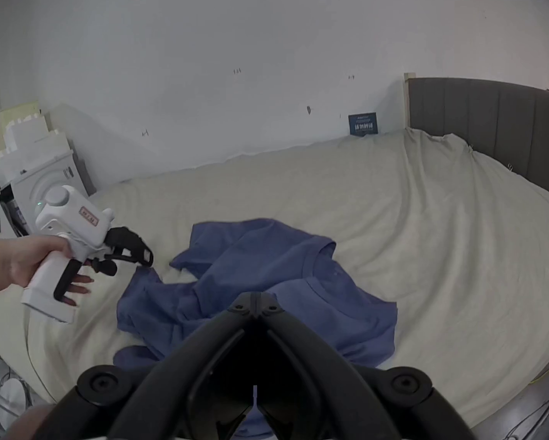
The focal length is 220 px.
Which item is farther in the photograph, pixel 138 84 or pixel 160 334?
pixel 138 84

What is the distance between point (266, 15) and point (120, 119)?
106.9cm

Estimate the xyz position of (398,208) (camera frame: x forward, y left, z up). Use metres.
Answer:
(0.451, -0.285, 0.020)

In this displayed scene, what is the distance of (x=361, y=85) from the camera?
1.000m

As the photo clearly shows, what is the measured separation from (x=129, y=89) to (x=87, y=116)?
416mm

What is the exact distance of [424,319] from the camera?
0.788 ft

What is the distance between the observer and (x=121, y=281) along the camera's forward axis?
1.270 feet

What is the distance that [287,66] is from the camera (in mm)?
951

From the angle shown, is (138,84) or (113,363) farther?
(138,84)

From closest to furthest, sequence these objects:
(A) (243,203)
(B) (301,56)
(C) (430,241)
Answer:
(C) (430,241)
(A) (243,203)
(B) (301,56)

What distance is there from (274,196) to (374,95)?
3.114 feet

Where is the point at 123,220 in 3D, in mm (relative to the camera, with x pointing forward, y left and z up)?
(650, 532, -12)

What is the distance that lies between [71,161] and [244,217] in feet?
4.650

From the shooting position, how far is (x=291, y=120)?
3.621 ft

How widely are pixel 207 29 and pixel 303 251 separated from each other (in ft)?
3.953

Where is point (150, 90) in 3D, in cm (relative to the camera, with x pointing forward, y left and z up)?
(96.9, 71.1, 73.3)

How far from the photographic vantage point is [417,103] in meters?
0.867

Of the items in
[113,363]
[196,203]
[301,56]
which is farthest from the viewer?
[301,56]

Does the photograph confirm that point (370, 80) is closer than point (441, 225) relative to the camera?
No

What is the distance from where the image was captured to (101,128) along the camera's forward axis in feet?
3.454

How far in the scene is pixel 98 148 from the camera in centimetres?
111.9

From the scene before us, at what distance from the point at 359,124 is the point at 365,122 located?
38 mm

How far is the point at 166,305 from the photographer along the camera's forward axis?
0.312 m
